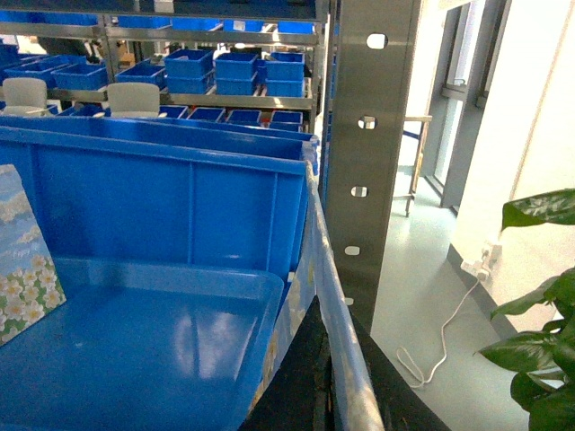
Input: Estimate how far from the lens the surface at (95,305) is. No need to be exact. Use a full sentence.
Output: From the viewpoint of this photo, the surface at (95,305) is 16 inches away.
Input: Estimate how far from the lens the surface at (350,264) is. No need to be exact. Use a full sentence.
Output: From the viewpoint of this photo, the surface at (350,264) is 11 inches away.
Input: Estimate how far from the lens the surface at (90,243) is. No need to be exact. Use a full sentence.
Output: From the viewpoint of this photo, the surface at (90,243) is 18 inches away.
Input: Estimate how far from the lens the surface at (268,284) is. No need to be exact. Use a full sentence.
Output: From the viewpoint of this photo, the surface at (268,284) is 17 inches away.
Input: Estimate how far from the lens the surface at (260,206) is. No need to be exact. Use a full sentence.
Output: From the viewpoint of this photo, the surface at (260,206) is 17 inches away.
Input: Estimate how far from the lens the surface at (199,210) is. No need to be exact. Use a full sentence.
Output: From the viewpoint of this photo, the surface at (199,210) is 17 inches away.
